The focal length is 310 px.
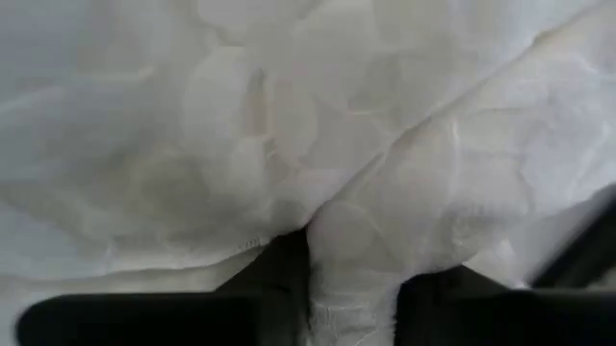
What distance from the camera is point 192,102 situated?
8.5 centimetres

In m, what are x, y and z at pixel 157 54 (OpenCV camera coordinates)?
(-0.040, -0.032, 0.081)

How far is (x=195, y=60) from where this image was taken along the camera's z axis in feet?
0.275

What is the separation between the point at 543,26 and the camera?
0.095 metres

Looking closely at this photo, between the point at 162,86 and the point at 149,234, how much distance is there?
0.151 ft

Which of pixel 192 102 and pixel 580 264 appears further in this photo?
pixel 580 264

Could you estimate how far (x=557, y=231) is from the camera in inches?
6.24

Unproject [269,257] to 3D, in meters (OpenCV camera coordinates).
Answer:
(-0.011, 0.022, 0.081)

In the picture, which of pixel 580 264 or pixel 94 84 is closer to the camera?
pixel 94 84

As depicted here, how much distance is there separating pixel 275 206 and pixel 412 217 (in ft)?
0.136

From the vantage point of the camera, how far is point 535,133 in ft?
0.362

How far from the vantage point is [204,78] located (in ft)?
0.277

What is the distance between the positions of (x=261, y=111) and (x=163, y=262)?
0.059 meters

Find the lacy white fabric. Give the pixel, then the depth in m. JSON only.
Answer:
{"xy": [347, 259], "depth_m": 0.090}

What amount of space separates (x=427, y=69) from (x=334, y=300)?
7.4 cm

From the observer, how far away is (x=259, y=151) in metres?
0.092

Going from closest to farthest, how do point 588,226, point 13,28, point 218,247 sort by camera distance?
1. point 13,28
2. point 218,247
3. point 588,226

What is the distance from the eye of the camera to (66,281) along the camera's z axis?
0.317 feet
